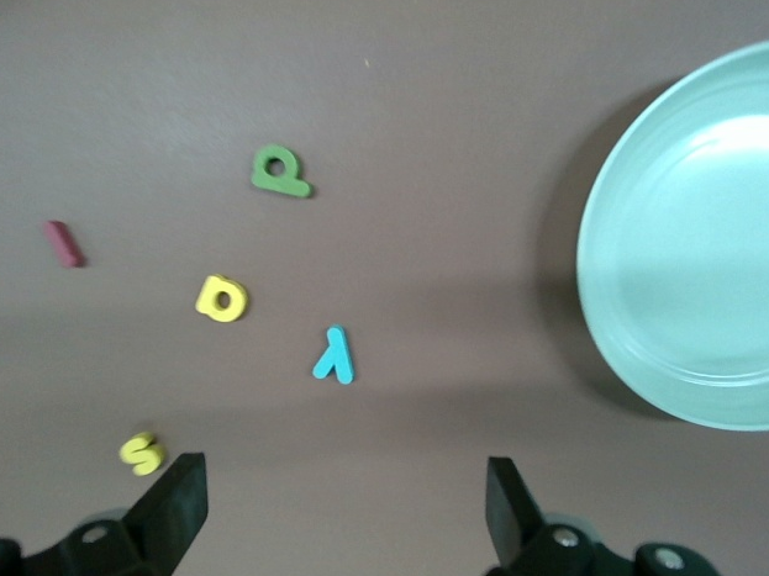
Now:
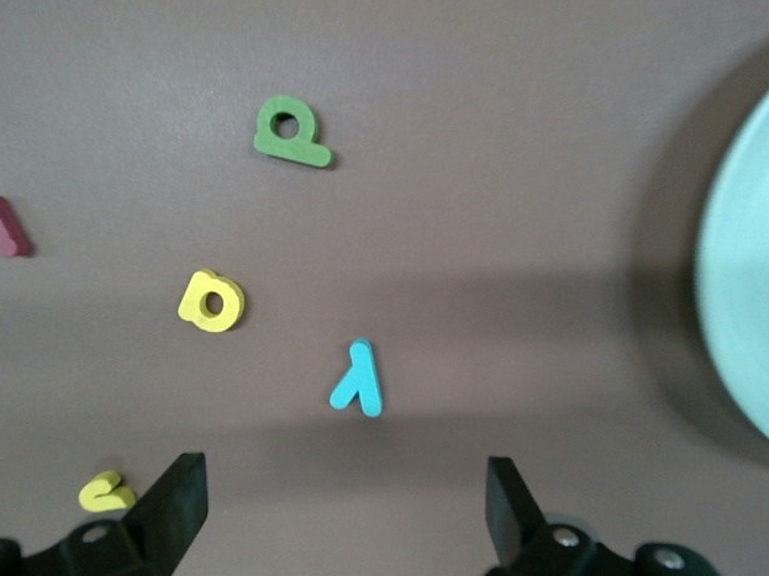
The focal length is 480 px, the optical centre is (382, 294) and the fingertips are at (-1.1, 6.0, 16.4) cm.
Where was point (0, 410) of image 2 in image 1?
[59, 385]
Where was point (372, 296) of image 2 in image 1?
[343, 293]
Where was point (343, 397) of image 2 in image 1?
[323, 370]
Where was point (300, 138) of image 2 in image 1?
[286, 176]
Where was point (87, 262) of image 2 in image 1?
[126, 270]
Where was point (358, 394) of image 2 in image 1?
[334, 367]
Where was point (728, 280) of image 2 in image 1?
[597, 284]
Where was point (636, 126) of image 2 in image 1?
[535, 163]
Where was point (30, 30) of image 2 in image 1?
[83, 99]
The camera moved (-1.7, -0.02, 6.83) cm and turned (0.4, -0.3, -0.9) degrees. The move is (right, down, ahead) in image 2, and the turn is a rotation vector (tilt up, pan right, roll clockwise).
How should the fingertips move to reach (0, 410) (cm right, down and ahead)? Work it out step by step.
Match in image 1: (59, 385)
Lens distortion: small
Corrected for the turn = (59, 385) rotated by (-0.4, 0.3, 0.9) degrees = (61, 383)
Parallax in x = 61 - 0 = 61 px
Pixels from centre = 61 - 382 = -321 px
Depth = (focal length · move right - pixels from centre · move ahead) / parallax = (480 · (-1.7) - (-321) · 6.83) / 61 = (-816 - (-2192.43)) / 61 = 1376.43 / 61 = 22.6 cm
Right of the camera ≈ -18.2 cm
Down from the camera ≈ 5.5 cm
Offset = (right, down, depth) - fingertips = (-18.2, 5.5, 22.6) - (-1.1, 6.0, 16.4) = (-17.1, -0.5, 6.2) cm
Would the fingertips close on that exact spot? no
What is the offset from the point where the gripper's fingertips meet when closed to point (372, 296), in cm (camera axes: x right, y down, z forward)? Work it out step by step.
Match in image 1: (343, 293)
Lens distortion: small
Corrected for the turn = (343, 293) rotated by (-0.4, 0.3, 0.9) degrees = (346, 296)
Parallax in x = 346 - 372 = -26 px
Pixels from centre = 346 - 382 = -36 px
Depth = (focal length · move right - pixels from centre · move ahead) / parallax = (480 · (-1.7) - (-36) · 6.83) / (-26) = (-816 - (-245.88)) / (-26) = -570.12 / (-26) = 21.9 cm
Right of the camera = (x - centre x) · depth / focal length = (372 - 382) · 21.9 / 480 = -0.5 cm
Down from the camera = (y - centre y) · depth / focal length = (296 - 294) · 21.9 / 480 = 0.1 cm
Offset = (right, down, depth) - fingertips = (-0.5, 0.1, 21.9) - (-1.1, 6.0, 16.4) = (0.6, -5.9, 5.5) cm
Would the fingertips close on that exact spot? no
